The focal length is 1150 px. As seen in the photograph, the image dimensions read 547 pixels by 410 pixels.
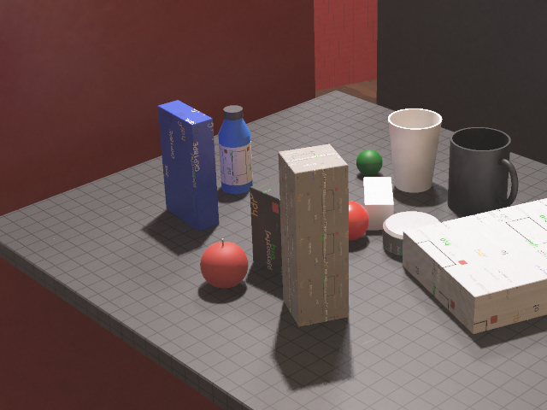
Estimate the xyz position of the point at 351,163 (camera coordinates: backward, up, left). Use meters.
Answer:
(-1.919, 0.069, -0.130)

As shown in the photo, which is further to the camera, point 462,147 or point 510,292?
point 462,147

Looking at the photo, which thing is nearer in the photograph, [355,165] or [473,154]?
[473,154]

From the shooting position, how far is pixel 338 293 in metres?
1.476

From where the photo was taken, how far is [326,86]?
4432 mm

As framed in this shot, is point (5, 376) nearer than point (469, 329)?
No

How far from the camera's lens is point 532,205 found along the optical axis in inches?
64.62

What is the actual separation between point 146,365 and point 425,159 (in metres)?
0.747

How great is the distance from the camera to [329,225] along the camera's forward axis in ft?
4.683

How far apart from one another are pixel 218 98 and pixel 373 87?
7.811ft

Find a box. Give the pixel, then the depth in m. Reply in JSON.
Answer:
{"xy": [189, 164], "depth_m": 1.685}

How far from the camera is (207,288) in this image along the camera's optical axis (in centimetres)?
157.5

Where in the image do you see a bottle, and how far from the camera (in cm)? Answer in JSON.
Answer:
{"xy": [235, 152], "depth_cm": 179.8}

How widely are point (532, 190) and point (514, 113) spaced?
0.971 ft

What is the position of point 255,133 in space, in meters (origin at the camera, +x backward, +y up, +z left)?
(-2.044, 0.127, 0.031)

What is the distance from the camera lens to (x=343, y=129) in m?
2.048

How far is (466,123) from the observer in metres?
2.165

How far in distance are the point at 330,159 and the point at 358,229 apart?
0.858 feet

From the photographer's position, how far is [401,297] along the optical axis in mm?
1537
